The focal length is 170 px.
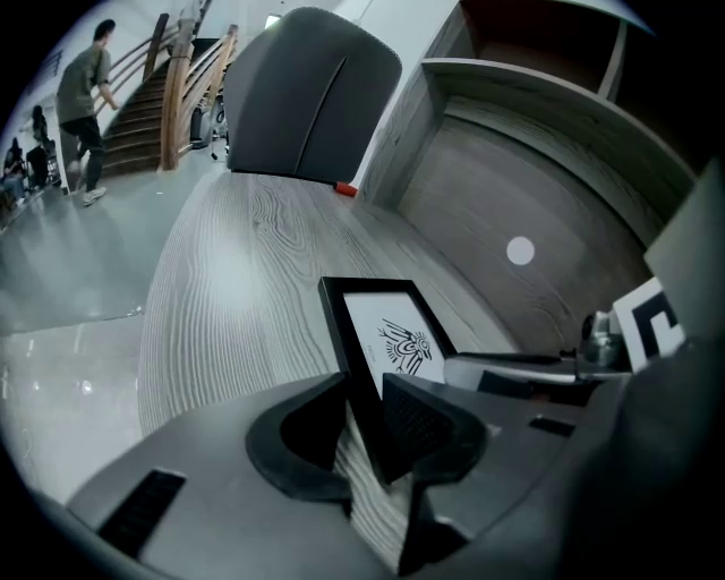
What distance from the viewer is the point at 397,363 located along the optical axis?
126 mm

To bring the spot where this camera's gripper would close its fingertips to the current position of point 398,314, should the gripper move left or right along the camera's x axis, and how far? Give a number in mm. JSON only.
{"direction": "right", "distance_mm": 27}

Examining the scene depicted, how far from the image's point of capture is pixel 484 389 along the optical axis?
0.090 meters

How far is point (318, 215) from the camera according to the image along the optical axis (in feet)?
0.825

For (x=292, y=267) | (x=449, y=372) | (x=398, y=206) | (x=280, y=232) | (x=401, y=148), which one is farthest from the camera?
(x=398, y=206)

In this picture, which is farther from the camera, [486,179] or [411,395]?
[486,179]

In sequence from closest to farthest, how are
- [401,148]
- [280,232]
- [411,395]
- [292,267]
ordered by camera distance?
[411,395] < [292,267] < [280,232] < [401,148]

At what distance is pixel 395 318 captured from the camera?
15.7cm

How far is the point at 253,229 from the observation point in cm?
17.4

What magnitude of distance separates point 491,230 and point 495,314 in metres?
0.161

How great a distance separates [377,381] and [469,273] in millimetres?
314

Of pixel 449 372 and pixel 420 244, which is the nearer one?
pixel 449 372

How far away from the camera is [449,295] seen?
0.809 feet

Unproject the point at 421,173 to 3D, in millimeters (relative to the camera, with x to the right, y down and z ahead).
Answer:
(148, -288, 361)

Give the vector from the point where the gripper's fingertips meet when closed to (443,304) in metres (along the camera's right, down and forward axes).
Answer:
(0.105, -0.035, 0.112)

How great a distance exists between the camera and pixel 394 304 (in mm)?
170

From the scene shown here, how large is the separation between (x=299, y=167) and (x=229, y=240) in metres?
0.394

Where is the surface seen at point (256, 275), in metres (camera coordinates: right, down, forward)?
(-0.093, -0.013, 0.137)

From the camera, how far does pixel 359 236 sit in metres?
0.254

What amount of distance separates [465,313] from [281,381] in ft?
0.807

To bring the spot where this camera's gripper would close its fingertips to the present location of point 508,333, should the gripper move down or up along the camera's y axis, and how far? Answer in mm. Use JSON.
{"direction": "down", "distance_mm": 25}

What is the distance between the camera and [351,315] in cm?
14.0

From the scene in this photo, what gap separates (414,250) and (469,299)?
0.131 metres

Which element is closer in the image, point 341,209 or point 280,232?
point 280,232

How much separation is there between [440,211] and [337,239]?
0.884 ft

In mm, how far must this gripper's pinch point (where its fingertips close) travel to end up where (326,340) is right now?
41

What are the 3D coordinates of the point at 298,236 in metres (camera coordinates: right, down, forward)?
(-0.077, -0.067, 0.197)
